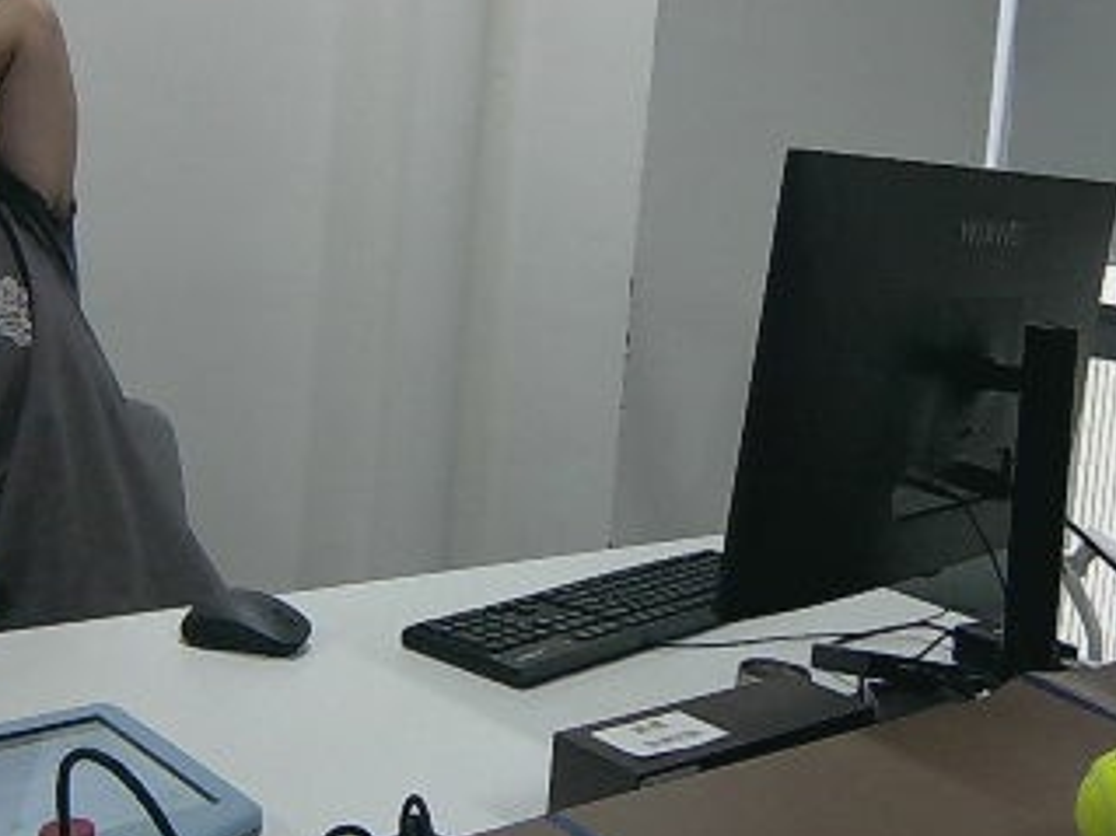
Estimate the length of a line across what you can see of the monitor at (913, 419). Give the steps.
Physical size ≈ 31.4 cm
Opposite edges: (889, 581), (951, 166)
Size in the image = √((951 - 889)² + (581 - 166)²) = 420 px
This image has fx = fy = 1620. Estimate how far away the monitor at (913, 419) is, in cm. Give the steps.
Distance = focal length · physical size / size in the image = 1620 · 31.4 / 420 = 121.1 cm
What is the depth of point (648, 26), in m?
2.470
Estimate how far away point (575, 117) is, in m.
2.567
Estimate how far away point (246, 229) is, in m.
2.756
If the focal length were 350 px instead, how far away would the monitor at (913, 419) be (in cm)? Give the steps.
Distance = focal length · physical size / size in the image = 350 · 31.4 / 420 = 26.2 cm
